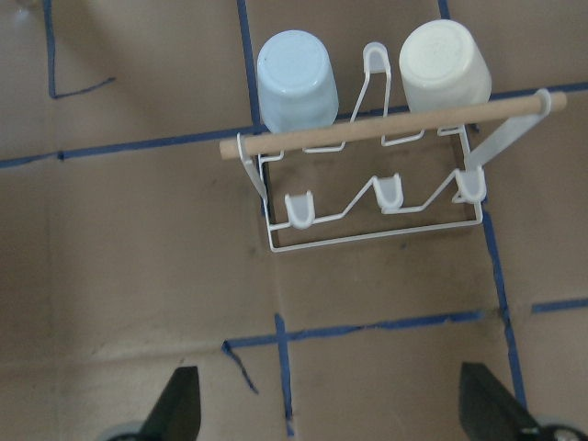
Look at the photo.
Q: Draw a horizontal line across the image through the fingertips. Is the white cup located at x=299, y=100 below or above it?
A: above
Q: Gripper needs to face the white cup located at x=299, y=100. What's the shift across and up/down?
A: 0.010 m left, then 0.131 m up
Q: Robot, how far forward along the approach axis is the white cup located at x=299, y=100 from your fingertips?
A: 0.187 m
